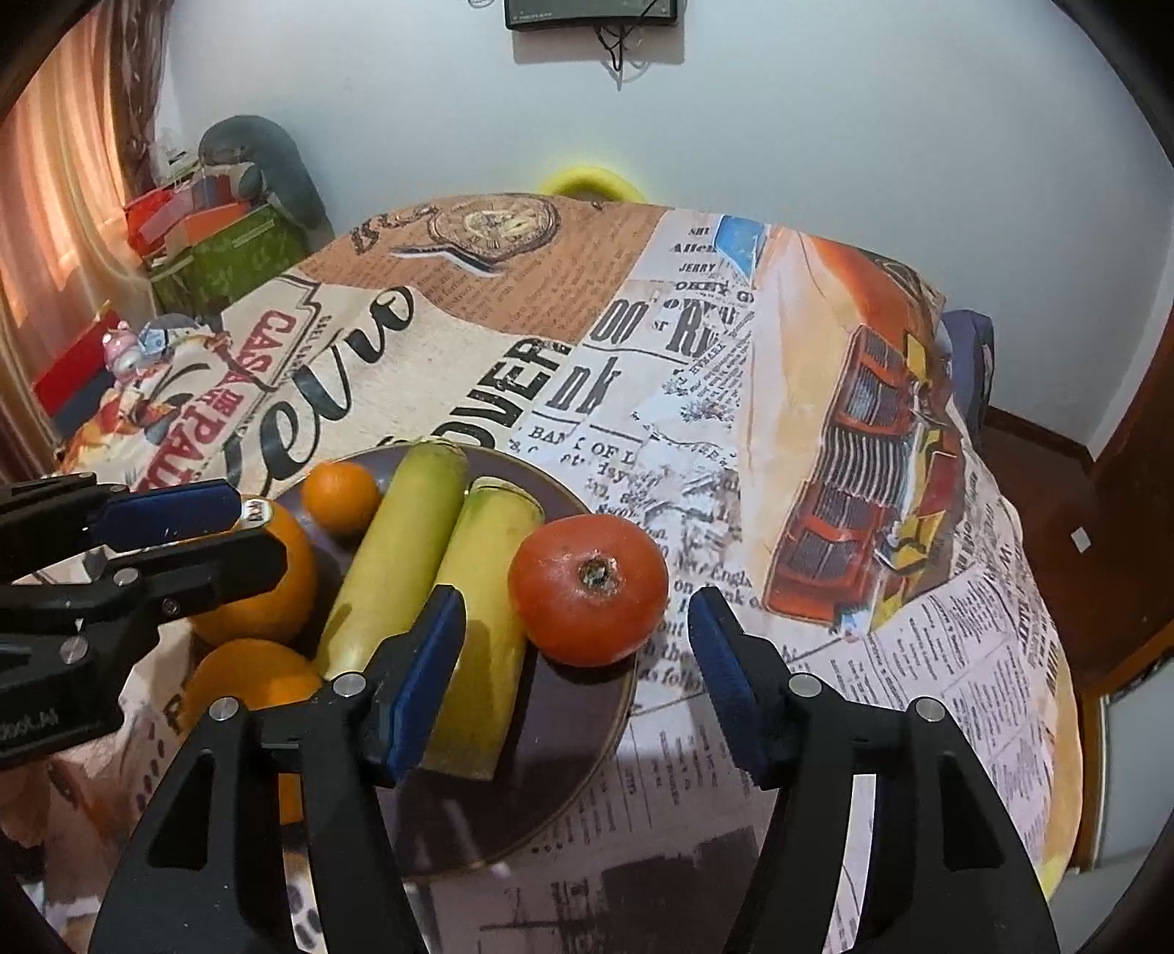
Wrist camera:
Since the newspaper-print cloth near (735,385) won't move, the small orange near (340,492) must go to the right in the image to meet it.
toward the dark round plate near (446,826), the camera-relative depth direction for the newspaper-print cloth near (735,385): closer
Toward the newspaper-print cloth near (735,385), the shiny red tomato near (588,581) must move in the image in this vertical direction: up.
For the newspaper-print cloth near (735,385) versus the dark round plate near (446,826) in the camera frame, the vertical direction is up.
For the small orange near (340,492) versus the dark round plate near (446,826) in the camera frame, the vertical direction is up.
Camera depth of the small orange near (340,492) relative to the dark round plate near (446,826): farther.
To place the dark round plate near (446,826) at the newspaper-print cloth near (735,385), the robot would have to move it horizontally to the right in the image.
